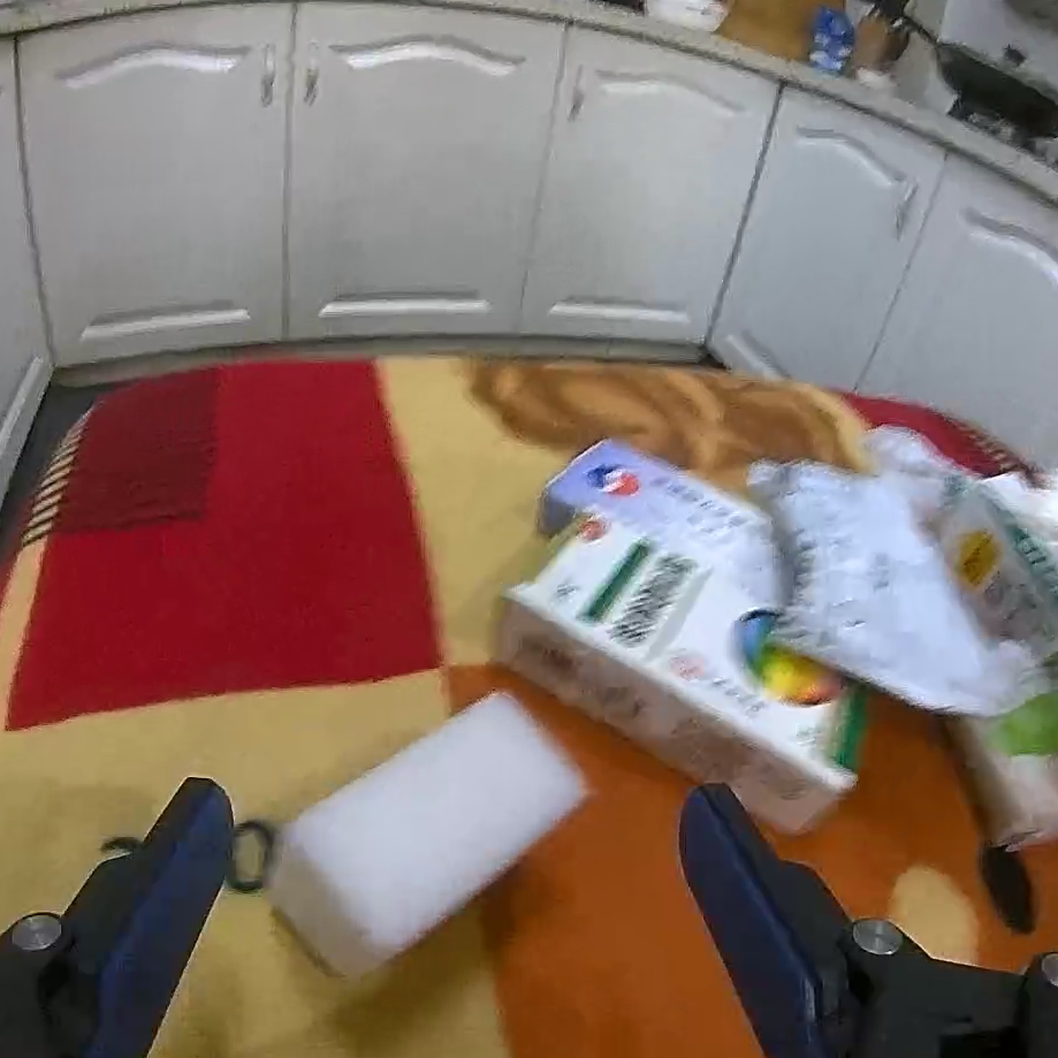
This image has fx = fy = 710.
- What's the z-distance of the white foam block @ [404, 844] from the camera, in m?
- around 0.121 meters
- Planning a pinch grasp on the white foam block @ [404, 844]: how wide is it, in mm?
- around 30 millimeters
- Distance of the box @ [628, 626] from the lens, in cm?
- around 17.8 centimeters
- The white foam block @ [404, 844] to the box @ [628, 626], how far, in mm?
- around 87 millimeters
